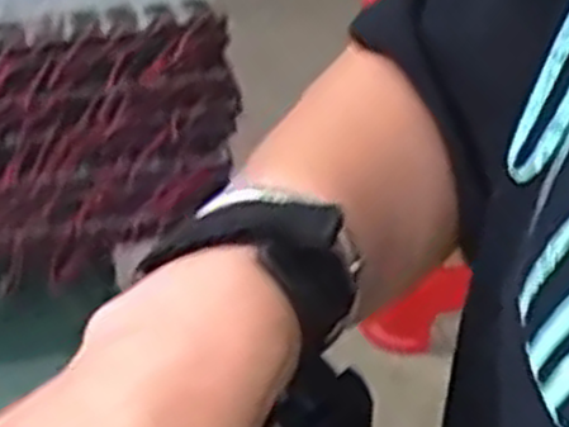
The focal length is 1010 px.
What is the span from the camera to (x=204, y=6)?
439mm

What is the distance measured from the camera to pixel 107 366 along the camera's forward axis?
24.3 cm

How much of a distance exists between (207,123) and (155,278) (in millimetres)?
190

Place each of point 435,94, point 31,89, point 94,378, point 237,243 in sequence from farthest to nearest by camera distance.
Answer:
point 31,89, point 435,94, point 237,243, point 94,378

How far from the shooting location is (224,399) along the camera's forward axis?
23.5 centimetres

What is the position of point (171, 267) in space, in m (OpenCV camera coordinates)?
(-0.030, 0.015, 0.271)

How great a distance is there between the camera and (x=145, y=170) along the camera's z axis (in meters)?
0.444

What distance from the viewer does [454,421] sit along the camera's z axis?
0.356 m

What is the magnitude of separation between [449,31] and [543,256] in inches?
4.59

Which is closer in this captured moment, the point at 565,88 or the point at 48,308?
the point at 565,88

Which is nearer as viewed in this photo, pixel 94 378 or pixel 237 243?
pixel 94 378

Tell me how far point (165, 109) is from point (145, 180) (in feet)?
0.107

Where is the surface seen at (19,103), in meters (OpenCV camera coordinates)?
(-0.109, -0.045, 0.418)

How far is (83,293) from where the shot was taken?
0.445 m

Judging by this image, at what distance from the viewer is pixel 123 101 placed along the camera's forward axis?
0.430 m

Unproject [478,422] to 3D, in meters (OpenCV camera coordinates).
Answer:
(0.063, 0.067, 0.327)

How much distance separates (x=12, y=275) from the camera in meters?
0.443

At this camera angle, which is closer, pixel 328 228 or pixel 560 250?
pixel 560 250

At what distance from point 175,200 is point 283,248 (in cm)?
17.9

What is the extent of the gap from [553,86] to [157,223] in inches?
8.40

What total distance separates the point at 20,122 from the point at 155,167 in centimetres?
6.0

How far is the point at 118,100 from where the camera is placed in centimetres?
42.9

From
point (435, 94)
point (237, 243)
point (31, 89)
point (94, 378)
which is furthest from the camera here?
point (31, 89)
